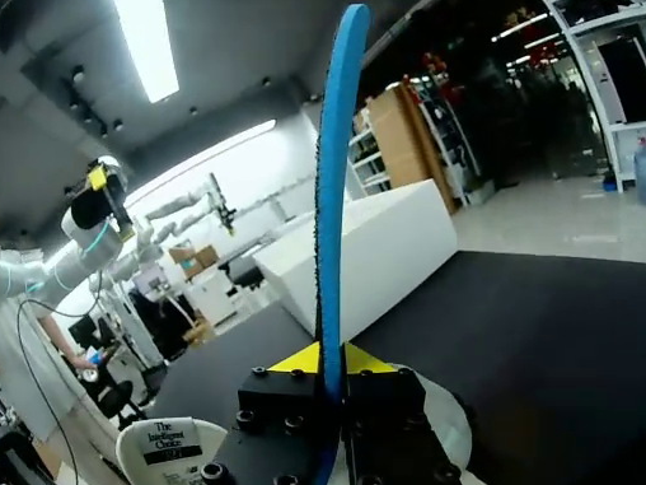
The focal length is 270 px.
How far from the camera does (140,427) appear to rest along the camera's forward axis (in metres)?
0.10

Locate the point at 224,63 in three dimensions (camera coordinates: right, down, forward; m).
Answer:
(-1.487, -2.659, 3.165)

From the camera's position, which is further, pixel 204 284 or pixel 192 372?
pixel 204 284

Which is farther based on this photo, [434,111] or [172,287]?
[172,287]

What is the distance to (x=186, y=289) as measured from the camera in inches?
159.03

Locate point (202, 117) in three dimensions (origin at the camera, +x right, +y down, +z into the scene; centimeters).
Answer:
(-221.6, -228.2, 422.0)

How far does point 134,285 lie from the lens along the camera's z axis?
365.5 cm

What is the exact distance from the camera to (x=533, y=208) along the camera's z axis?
2024 millimetres

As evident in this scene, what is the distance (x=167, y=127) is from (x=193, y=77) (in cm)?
128.4

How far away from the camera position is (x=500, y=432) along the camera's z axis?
0.14m

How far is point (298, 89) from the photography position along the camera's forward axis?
4787 mm

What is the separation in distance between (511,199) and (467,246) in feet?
3.44

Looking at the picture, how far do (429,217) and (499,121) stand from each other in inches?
170.59

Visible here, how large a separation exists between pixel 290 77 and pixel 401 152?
3070 millimetres

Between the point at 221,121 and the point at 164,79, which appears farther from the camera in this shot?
the point at 221,121

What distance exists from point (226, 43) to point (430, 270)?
3867 mm

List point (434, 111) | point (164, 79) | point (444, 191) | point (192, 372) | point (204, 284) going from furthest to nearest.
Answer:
1. point (204, 284)
2. point (444, 191)
3. point (434, 111)
4. point (164, 79)
5. point (192, 372)

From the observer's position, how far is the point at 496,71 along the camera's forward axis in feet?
9.68

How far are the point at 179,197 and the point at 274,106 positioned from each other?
4002 millimetres

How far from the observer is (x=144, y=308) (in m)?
3.46

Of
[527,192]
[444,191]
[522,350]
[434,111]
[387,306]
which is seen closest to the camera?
[522,350]

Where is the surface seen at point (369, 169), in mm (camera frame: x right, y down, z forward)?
(884, -1401, 5020)

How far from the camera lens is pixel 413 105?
289.1 centimetres
